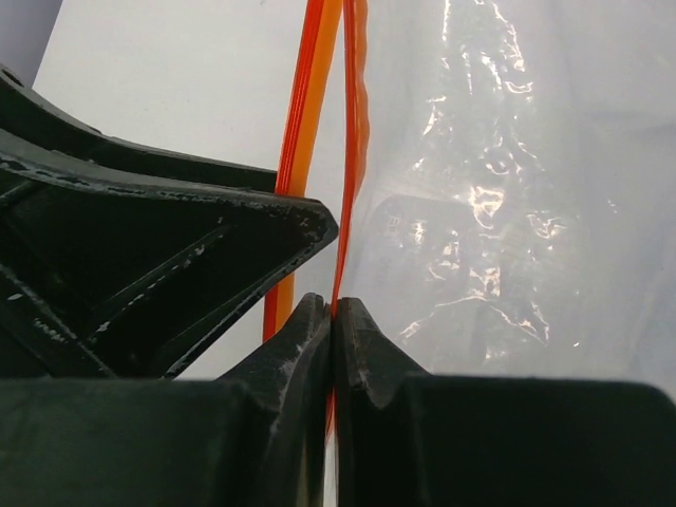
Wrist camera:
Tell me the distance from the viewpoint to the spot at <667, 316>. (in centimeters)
27 centimeters
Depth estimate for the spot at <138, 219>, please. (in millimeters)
123 millimeters
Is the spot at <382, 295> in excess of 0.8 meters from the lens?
No
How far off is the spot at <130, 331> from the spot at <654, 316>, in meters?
0.29 meters
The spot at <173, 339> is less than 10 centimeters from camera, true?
No
